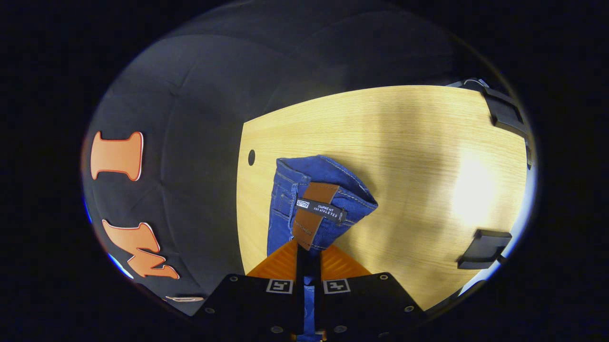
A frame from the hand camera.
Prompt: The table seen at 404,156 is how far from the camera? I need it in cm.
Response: 15.1 cm.

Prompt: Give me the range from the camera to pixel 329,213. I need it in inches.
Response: It's about 4.7 in away.

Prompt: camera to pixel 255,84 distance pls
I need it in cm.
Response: Pixel 255,84 sits about 45.3 cm away.

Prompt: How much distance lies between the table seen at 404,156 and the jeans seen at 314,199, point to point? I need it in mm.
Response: 120 mm or so.

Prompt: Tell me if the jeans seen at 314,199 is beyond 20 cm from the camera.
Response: No

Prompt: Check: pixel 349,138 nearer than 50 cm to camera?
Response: Yes

